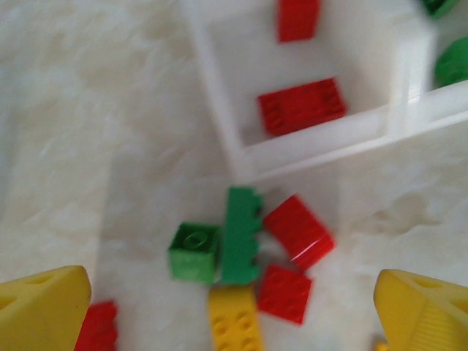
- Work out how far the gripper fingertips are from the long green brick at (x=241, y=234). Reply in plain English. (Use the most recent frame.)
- Close to 9.7 cm.
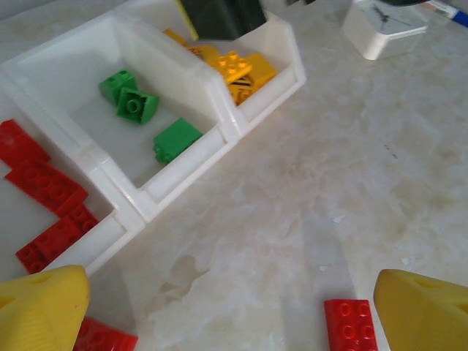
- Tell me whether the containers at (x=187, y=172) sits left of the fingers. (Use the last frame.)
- Yes.
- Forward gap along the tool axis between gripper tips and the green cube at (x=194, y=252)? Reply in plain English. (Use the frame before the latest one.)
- That'd be 8.8 cm.
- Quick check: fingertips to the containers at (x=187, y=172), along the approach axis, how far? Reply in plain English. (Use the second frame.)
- I'd say 16.6 cm.
